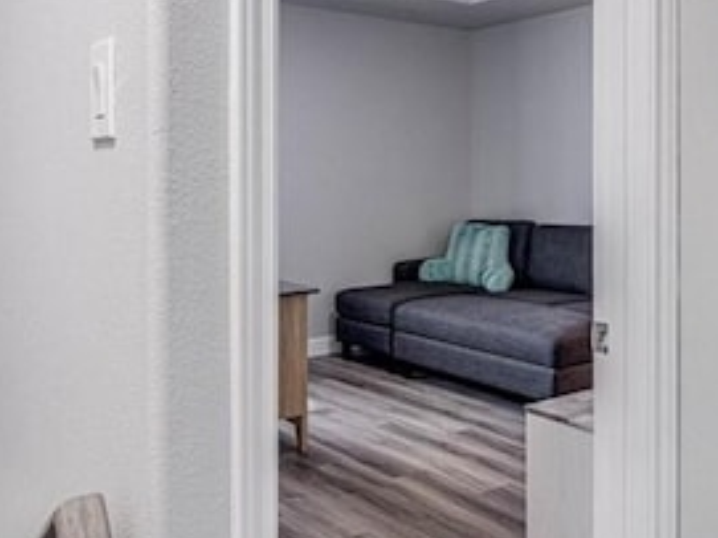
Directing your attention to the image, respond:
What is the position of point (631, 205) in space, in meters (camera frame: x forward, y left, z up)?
(1.53, -0.48, 0.11)

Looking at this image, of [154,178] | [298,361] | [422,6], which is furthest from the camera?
[422,6]

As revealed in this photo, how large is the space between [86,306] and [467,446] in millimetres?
3130

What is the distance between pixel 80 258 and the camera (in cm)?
116

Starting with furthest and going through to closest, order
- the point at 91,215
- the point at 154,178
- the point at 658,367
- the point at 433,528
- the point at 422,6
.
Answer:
the point at 422,6 → the point at 433,528 → the point at 658,367 → the point at 91,215 → the point at 154,178

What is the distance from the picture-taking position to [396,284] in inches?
238

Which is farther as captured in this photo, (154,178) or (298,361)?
(298,361)

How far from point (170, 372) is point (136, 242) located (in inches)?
6.0

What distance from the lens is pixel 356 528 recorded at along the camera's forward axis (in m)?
3.19

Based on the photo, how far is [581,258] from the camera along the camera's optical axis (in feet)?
17.4

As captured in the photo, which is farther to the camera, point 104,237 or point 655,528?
point 655,528

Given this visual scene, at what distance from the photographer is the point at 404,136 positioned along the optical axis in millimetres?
6219

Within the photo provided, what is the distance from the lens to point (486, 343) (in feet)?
15.6

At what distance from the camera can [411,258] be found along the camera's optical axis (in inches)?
250

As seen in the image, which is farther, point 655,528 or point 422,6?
point 422,6

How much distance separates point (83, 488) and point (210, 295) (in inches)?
15.5

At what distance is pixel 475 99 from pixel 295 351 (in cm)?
331

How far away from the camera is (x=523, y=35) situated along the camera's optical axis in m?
6.04

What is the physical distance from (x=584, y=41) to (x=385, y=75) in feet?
4.54

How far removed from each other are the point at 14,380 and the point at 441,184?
515 centimetres

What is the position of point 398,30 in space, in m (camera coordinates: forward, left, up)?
(6.10, -0.28, 1.70)

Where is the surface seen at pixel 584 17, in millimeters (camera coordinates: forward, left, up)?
(5520, -1453, 1627)

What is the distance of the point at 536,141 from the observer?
6020mm
